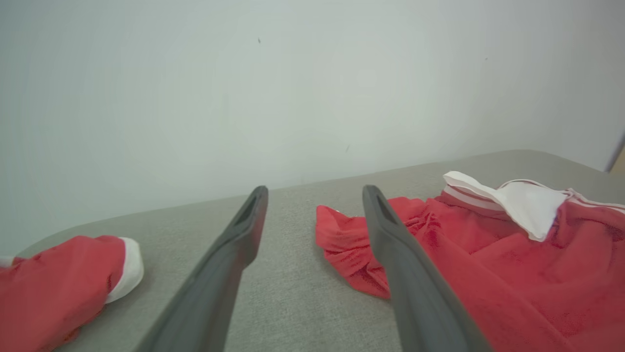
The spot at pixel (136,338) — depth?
19.1cm
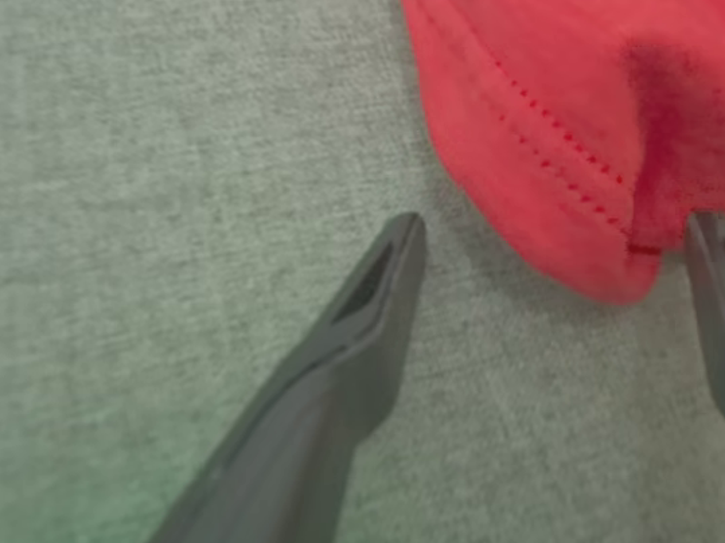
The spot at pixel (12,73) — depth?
11.6cm
